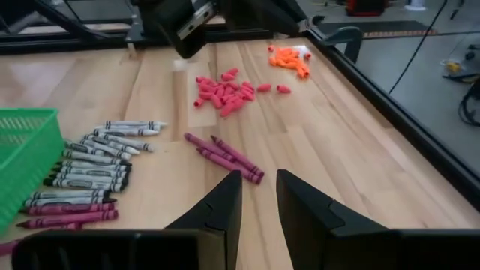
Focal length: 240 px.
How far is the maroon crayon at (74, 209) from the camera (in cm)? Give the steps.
Actual span: about 9.3 cm
Edges: (19, 211), (114, 208)
Span in the image = sqrt((114 - 19)^2 + (211 - 208)^2) = 95 px
Depth = focal length * actual span / span in the image = 240 * 9.3 / 95 = 23.5 cm
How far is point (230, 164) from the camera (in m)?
0.29
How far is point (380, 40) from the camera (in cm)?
282.8
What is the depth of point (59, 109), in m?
0.38
